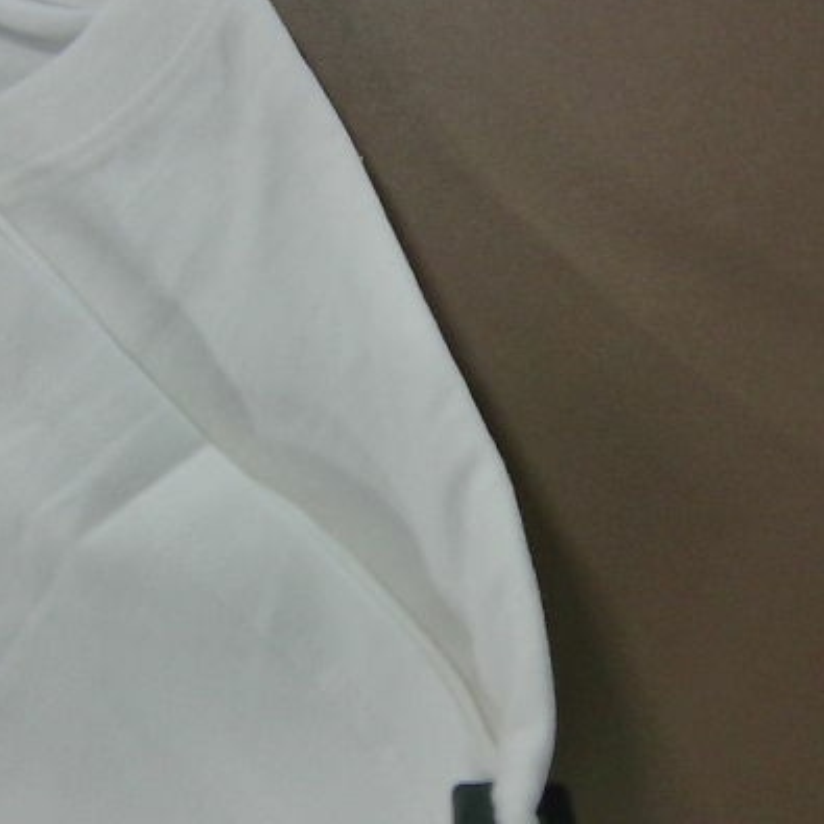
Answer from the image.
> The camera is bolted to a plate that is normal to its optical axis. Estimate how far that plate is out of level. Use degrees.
~15 deg
